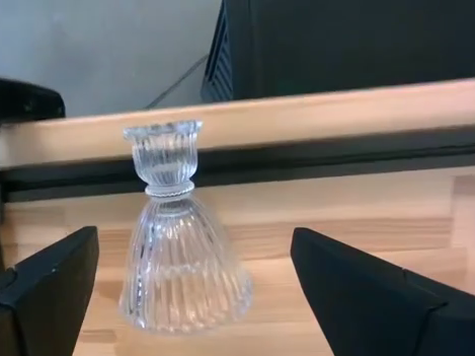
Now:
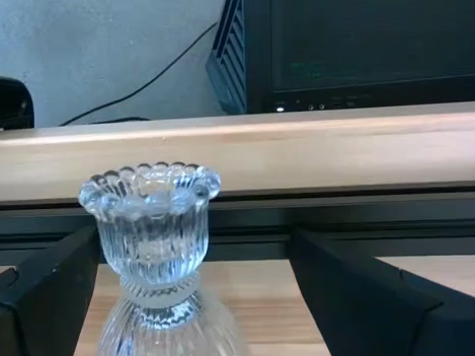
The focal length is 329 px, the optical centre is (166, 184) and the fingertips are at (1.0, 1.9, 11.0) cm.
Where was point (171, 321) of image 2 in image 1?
[177, 211]
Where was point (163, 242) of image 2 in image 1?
[172, 156]
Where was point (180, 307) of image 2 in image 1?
[182, 203]
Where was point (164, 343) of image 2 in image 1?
[172, 225]
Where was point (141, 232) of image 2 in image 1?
[157, 150]
